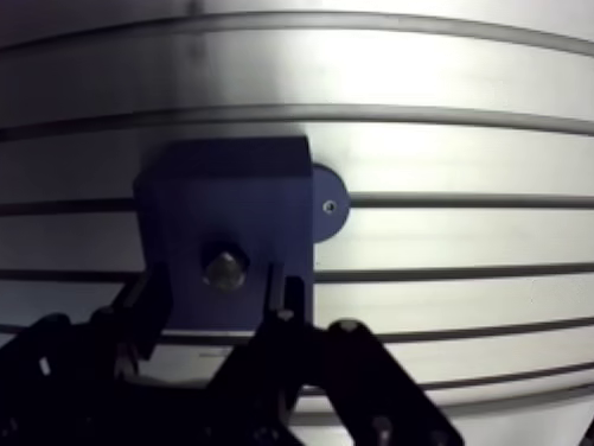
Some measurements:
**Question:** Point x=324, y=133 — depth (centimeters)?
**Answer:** approximately 24 cm

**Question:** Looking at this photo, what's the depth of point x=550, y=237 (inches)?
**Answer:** approximately 11 in

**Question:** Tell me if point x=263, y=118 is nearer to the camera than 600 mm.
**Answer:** yes

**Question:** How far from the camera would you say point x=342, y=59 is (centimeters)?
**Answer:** approximately 22 cm

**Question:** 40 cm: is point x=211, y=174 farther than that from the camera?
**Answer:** no

